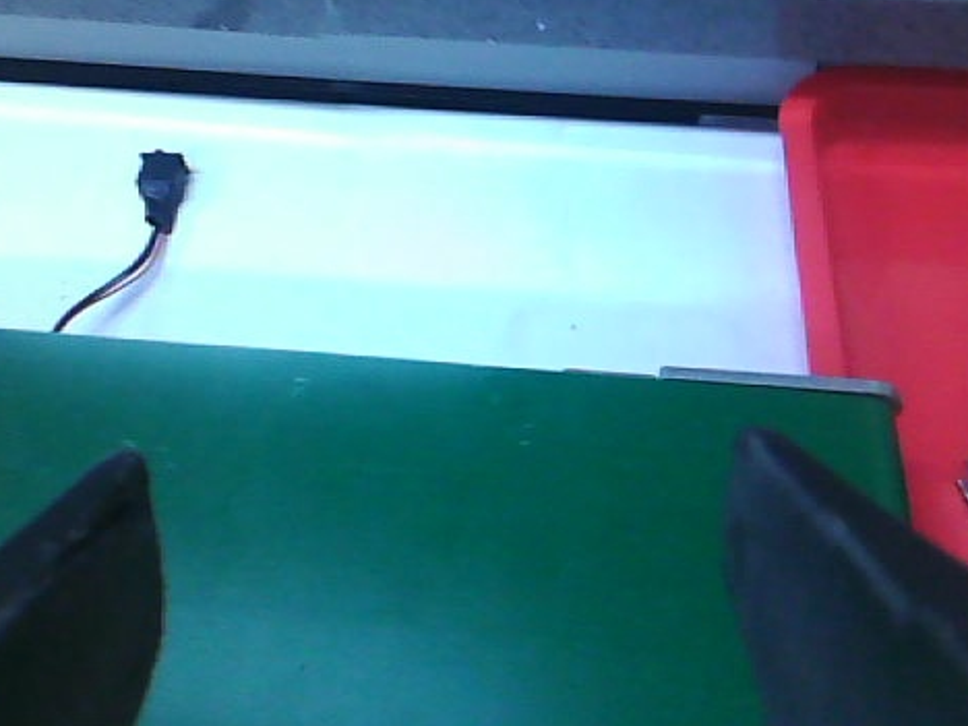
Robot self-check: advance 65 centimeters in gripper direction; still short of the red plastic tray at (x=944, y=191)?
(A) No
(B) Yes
A
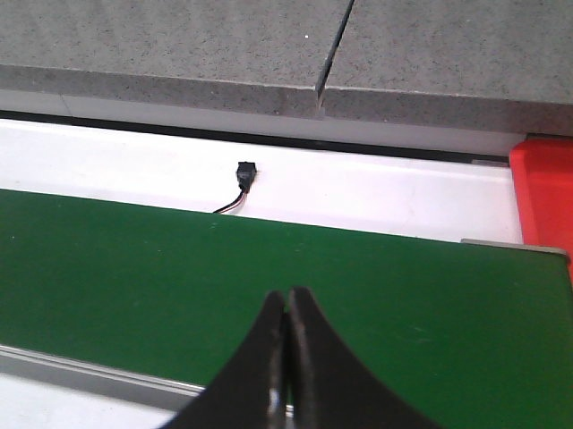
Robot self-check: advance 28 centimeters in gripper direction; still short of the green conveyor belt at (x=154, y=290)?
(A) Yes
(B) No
B
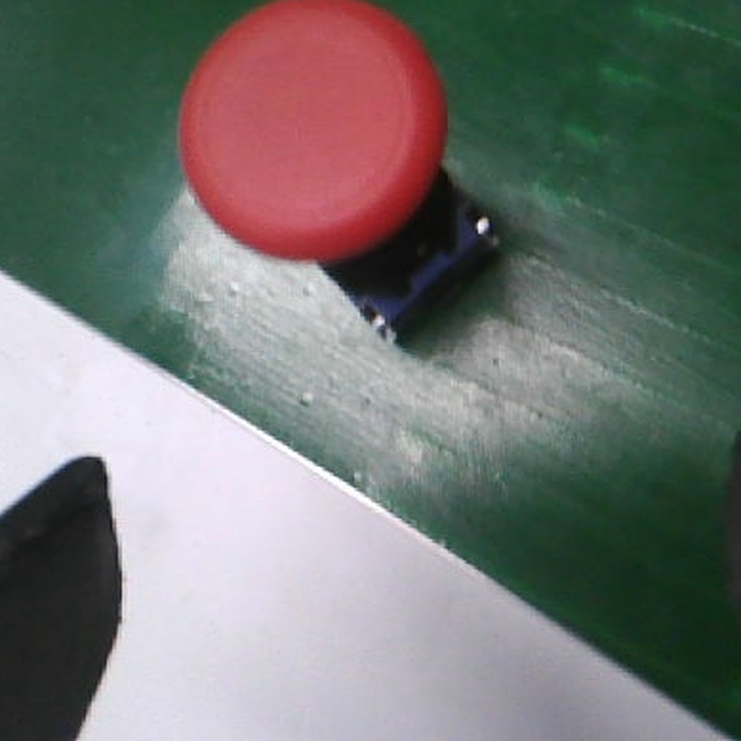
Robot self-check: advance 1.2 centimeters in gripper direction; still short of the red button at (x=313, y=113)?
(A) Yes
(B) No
A
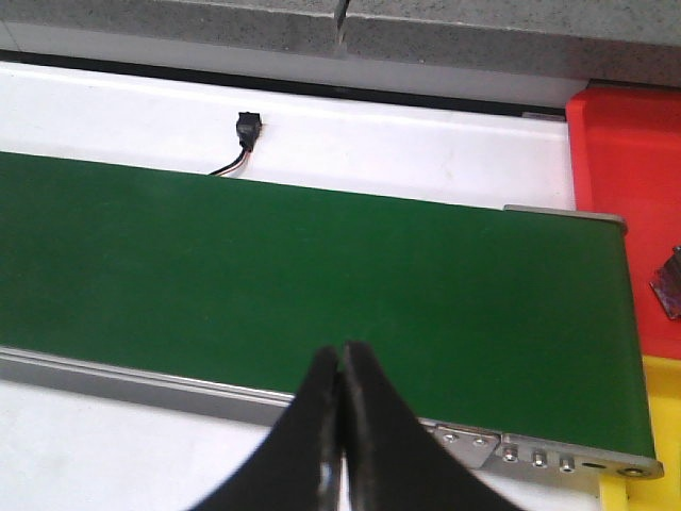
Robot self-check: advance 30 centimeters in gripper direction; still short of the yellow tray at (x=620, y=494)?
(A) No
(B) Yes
A
